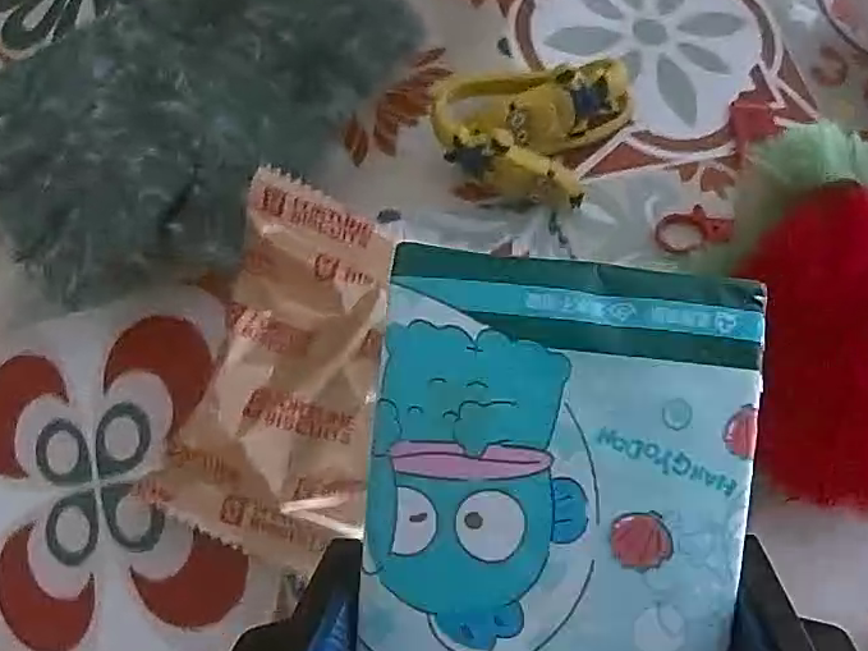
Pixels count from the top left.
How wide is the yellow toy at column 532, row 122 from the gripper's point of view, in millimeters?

About 37 mm across.

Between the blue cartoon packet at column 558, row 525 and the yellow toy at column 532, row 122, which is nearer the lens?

The blue cartoon packet is closer.

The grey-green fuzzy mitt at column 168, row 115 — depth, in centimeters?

Around 18.1 cm.

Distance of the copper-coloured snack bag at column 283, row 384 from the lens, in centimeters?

The camera is 16.3 cm from the copper-coloured snack bag at column 283, row 384.

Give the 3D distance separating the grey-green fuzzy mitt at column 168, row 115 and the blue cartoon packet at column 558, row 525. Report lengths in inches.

approx 6.0 in

